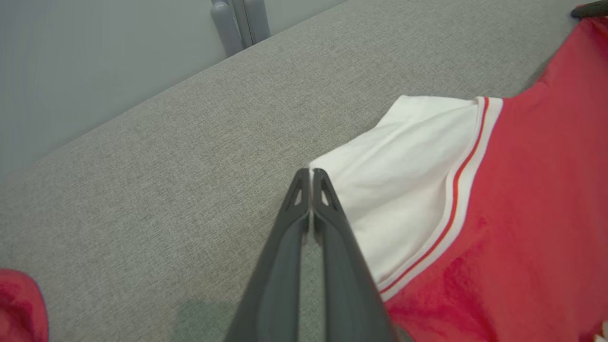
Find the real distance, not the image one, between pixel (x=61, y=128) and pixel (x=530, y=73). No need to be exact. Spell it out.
Seventy-two centimetres.
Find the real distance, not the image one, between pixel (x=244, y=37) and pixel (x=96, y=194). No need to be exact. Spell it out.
Forty-six centimetres.
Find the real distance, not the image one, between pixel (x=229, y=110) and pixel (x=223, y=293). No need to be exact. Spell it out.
Fourteen centimetres.
